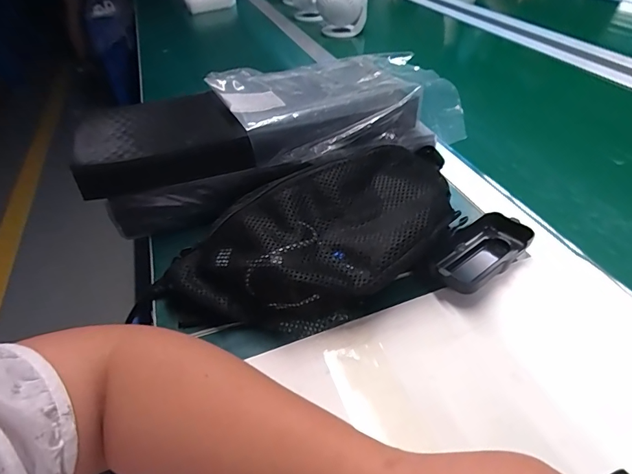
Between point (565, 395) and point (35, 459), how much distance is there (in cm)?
33.0

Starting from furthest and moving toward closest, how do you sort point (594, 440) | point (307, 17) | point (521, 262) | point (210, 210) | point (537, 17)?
point (537, 17)
point (307, 17)
point (210, 210)
point (521, 262)
point (594, 440)

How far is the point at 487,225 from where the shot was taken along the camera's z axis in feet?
1.314

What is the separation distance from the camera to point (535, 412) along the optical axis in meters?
0.283

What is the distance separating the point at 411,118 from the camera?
45.6cm

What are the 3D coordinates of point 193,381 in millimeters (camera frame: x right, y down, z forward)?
(-69, 81, 231)

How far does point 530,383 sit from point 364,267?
0.146 m

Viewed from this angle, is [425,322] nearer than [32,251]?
Yes

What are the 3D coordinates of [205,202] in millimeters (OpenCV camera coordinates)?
(-115, -36, 427)

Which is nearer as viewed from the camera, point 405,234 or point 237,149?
point 405,234

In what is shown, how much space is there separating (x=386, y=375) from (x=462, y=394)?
0.054 m

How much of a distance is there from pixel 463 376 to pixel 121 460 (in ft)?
0.760

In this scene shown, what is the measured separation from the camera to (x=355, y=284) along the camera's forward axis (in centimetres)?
31.9

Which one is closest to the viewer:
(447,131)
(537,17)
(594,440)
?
(594,440)

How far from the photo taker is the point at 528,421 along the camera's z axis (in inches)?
10.96

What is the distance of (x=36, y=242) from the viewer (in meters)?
1.551

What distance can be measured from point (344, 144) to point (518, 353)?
256 millimetres

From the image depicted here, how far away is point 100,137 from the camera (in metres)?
0.407

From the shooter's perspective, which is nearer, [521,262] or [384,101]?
[521,262]

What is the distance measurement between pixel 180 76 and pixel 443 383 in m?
0.988

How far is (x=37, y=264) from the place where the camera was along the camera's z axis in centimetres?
159.1

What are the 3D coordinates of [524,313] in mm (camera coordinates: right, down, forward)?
(178, 65, 348)

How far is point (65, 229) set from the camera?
4.923 feet
